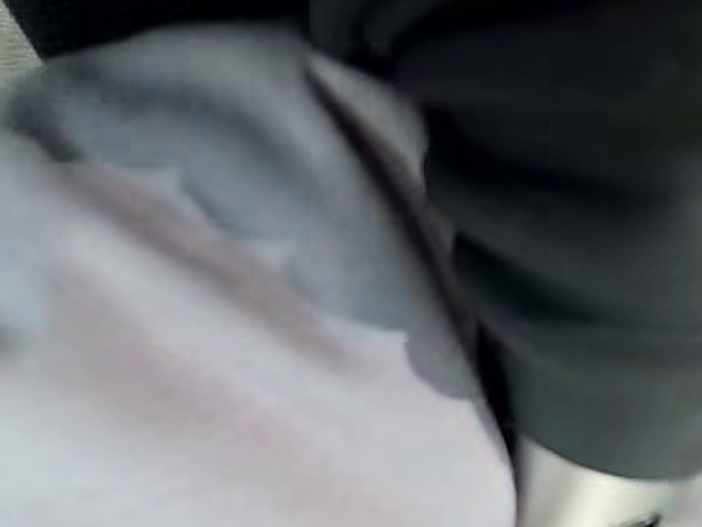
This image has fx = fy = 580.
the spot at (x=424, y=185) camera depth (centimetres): 8.0
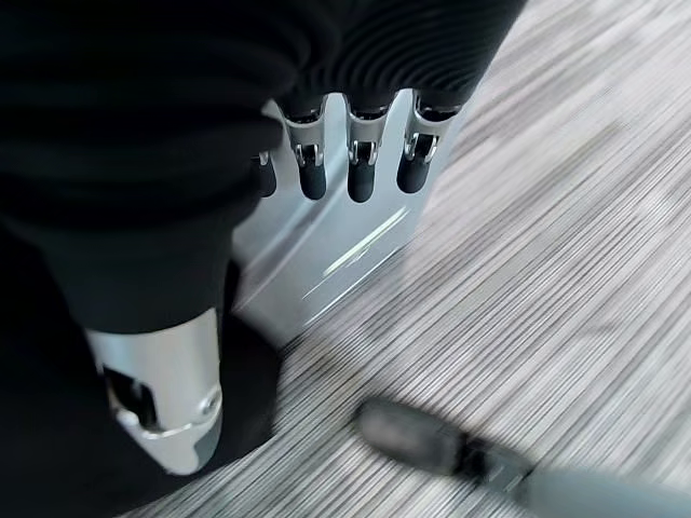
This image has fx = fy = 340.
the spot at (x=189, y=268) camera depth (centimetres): 6.0
